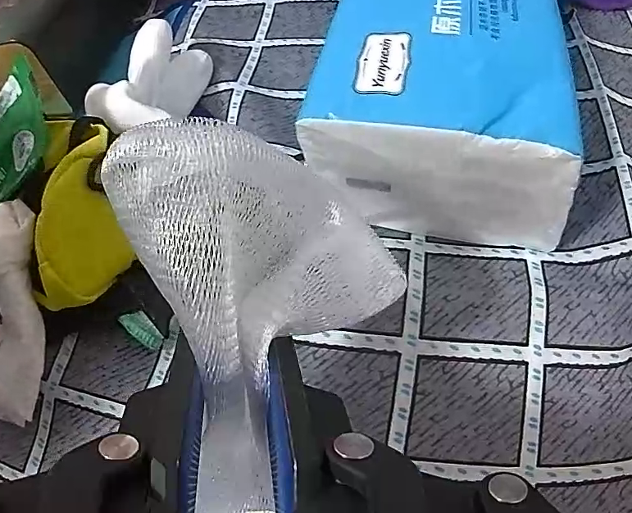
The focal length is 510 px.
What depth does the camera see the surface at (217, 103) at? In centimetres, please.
22.9 cm
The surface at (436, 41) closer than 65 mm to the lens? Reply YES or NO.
NO
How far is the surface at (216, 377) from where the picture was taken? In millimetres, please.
118 mm
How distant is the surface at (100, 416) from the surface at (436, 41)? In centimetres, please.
17.4 cm
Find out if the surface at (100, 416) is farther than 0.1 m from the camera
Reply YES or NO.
YES
